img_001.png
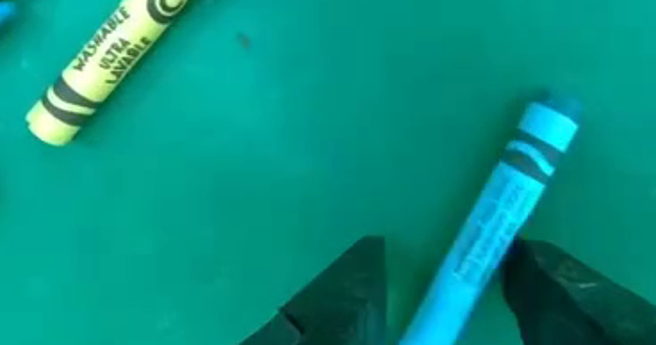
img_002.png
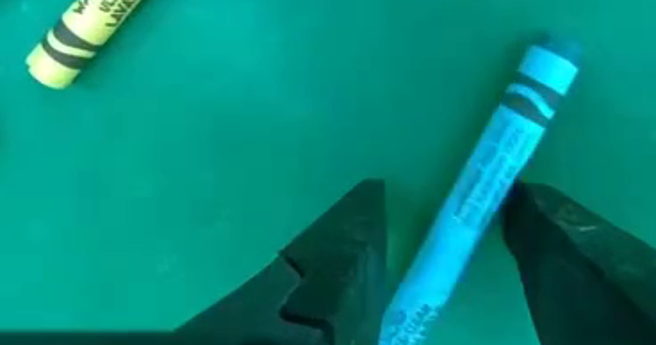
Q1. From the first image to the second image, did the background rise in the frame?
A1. Yes

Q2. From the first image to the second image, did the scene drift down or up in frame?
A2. Up

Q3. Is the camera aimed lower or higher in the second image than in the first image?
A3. Lower

